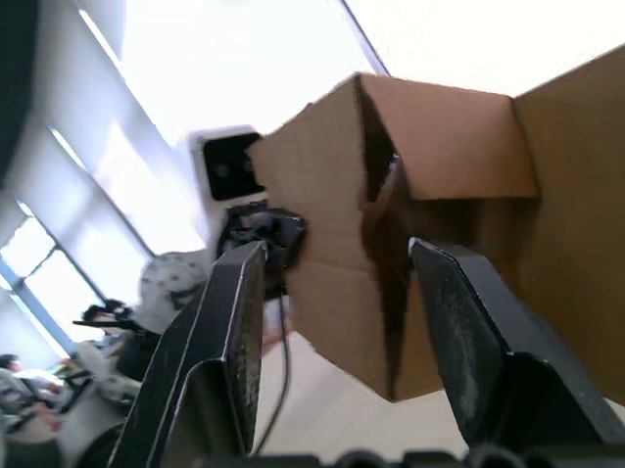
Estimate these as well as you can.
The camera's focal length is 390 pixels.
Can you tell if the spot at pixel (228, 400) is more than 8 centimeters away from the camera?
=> No
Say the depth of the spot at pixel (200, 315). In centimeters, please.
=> About 6.7 centimeters
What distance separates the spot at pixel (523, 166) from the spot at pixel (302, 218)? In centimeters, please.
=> About 7.3 centimeters
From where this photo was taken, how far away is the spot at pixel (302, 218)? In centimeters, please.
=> About 13.9 centimeters
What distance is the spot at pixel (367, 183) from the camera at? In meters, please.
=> About 0.103 meters
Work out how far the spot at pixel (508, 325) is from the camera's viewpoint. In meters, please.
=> About 0.061 meters
